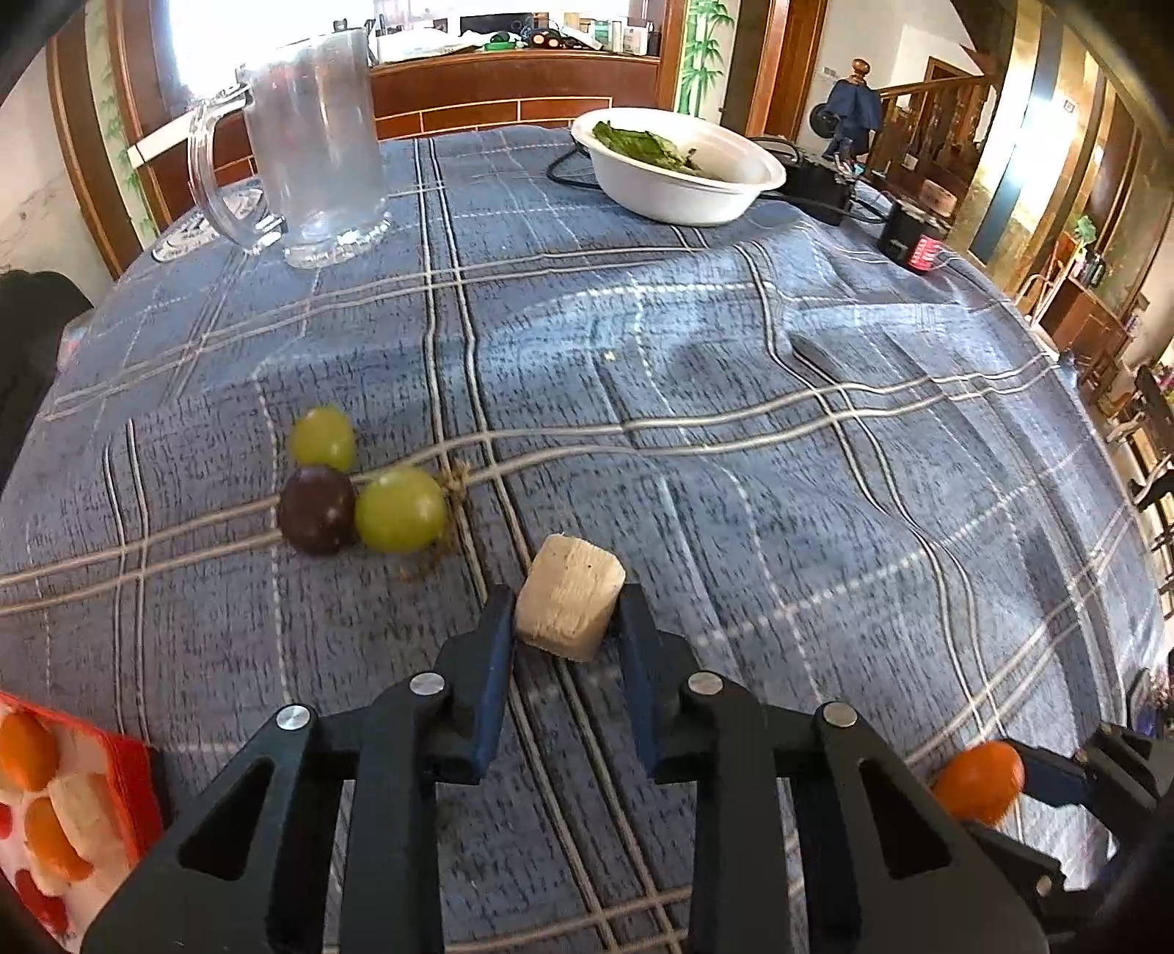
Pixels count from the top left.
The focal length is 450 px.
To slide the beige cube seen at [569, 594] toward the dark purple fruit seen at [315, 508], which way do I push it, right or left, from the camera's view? left
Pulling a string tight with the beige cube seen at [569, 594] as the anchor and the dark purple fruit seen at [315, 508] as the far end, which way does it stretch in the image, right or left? left
